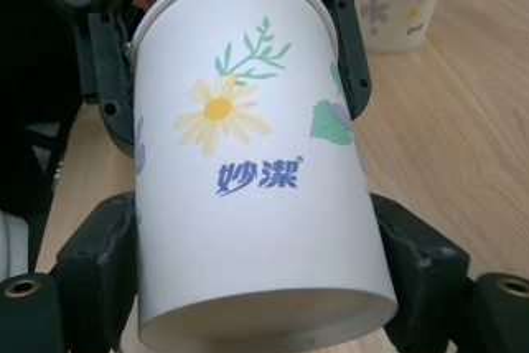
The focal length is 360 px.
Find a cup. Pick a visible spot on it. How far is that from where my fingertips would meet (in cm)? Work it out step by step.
Where the fingertips would meet: pixel (243, 218), depth ≈ 11.2 cm
Cup: pixel (254, 205), depth ≈ 6.8 cm
Ahead = object depth - fingertip depth = 6.8 - 11.2 = -4.4 cm
Right of the fingertips ≈ -0.1 cm
Down from the fingertips ≈ -0.5 cm
Distance = √(ahead² + right² + down²) = √((-4.4)² + (-0.1)² + (-0.5)²) = 4.4 cm
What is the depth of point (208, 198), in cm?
7.1
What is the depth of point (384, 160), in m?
0.243
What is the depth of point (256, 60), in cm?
8.1
